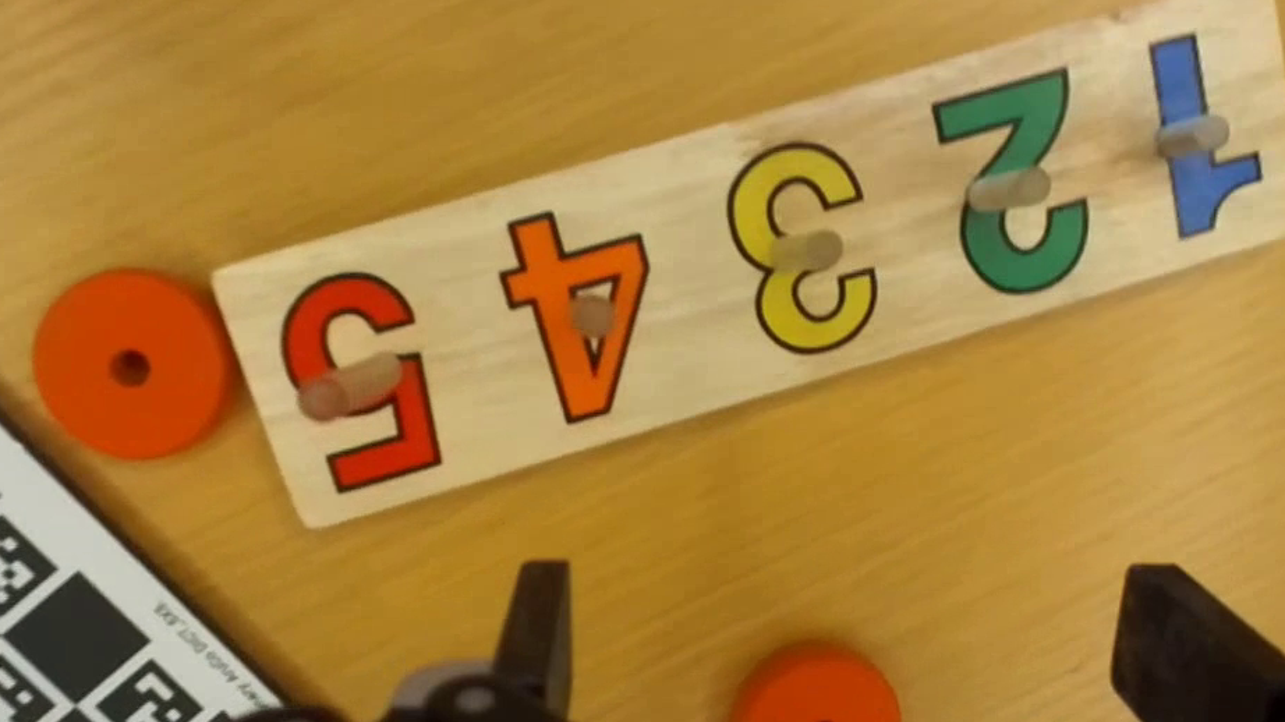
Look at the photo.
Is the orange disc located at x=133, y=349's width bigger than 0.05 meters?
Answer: no
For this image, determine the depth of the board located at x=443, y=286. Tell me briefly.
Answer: The camera is 0.195 meters from the board located at x=443, y=286.
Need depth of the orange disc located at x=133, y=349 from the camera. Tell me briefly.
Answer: About 0.193 meters.
